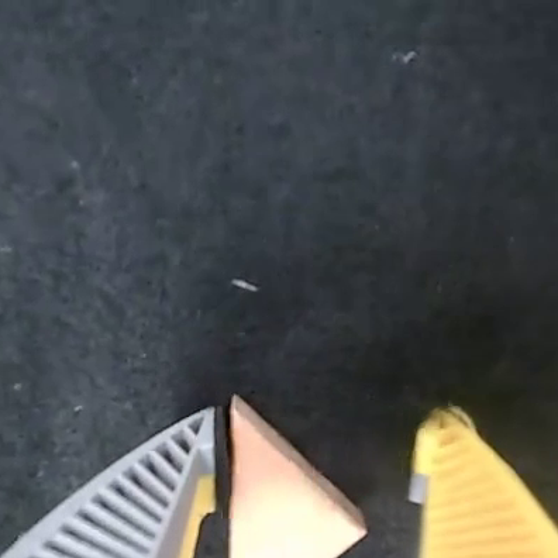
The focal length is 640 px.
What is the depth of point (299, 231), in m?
0.100
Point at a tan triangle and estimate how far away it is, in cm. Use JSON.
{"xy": [276, 529], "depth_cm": 11.4}
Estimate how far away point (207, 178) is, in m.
0.097
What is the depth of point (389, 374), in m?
0.108
